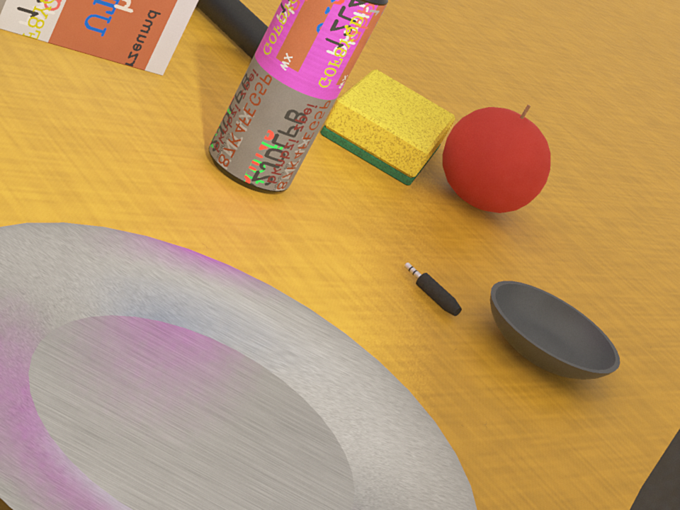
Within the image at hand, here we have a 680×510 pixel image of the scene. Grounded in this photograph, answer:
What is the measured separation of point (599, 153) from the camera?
49.50 inches

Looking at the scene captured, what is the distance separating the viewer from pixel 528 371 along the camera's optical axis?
0.799 meters

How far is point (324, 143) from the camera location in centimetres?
95.1

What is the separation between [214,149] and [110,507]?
35.1 cm

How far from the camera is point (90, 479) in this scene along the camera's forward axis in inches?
20.72

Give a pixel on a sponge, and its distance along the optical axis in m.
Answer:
(388, 126), 0.950 m

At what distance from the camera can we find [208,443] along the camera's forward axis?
582 millimetres

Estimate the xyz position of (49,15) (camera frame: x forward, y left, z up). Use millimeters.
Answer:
(858, 174, 144)

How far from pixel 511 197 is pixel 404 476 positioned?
373 millimetres

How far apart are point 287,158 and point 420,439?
0.758ft

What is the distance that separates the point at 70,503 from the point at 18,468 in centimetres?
2.2

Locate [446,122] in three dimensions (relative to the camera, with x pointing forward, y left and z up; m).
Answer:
(1.019, -0.076, 0.094)

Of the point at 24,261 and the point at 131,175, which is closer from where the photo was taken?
the point at 24,261

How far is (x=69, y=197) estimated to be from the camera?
71.4cm

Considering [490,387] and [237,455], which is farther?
[490,387]

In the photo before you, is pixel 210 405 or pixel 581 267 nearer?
pixel 210 405

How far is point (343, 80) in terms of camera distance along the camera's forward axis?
810mm

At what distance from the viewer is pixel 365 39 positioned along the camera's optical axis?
800 mm
